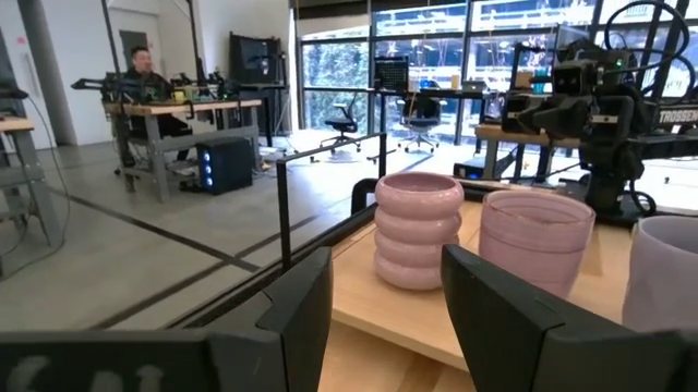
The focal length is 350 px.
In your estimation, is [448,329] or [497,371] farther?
[448,329]

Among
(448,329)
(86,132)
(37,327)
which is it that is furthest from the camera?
(86,132)

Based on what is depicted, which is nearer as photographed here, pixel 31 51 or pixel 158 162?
pixel 158 162

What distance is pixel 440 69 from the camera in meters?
3.962

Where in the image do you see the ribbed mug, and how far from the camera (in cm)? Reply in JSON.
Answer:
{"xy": [420, 230], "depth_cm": 33.0}

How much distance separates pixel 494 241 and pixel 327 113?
456.7 centimetres

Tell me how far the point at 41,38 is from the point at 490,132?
4616 mm

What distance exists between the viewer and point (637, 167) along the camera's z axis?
0.584m

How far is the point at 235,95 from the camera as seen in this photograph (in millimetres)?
3216

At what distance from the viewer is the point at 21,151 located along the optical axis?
1888 millimetres

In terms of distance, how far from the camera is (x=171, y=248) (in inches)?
84.72

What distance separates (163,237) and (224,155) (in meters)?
0.942

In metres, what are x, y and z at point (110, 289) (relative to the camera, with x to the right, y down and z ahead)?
(-1.212, 0.450, 1.751)

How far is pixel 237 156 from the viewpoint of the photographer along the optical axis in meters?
3.087

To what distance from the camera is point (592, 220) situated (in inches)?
11.01

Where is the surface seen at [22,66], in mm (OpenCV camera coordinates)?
(-3442, -1383, 3649)

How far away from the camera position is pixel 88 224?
96.96 inches

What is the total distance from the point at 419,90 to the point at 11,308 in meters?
3.291
